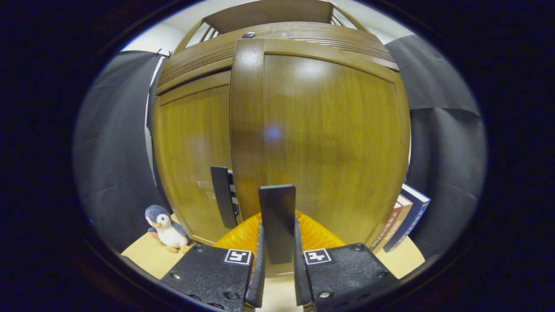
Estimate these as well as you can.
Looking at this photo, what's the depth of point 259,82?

13.3 centimeters

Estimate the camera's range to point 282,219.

11.9 centimeters

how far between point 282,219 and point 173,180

30.1 centimeters

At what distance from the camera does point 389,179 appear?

20.0 centimeters

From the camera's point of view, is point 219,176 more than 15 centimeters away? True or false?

True

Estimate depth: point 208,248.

6.2 centimeters

